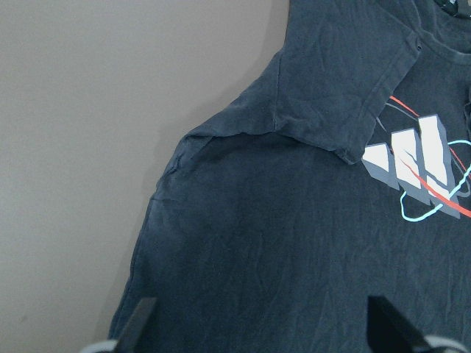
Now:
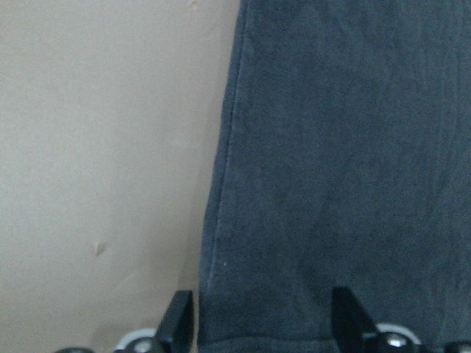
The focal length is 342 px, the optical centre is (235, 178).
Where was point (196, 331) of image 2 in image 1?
out of view
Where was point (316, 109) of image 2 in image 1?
out of view
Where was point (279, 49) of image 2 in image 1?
out of view
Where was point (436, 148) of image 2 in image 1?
out of view
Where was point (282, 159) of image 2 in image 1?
out of view
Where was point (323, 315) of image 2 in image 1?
out of view
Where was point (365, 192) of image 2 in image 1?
out of view
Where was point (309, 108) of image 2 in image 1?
out of view
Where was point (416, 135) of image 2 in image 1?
out of view
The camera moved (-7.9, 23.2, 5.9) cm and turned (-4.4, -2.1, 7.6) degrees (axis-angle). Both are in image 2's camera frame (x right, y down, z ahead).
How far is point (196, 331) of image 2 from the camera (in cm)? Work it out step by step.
In image 1: out of view, so can't triangulate
Depth by eye ≈ 15.5 cm
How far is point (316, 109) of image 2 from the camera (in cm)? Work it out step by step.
In image 1: out of view, so can't triangulate
Depth by eye ≈ 19.4 cm
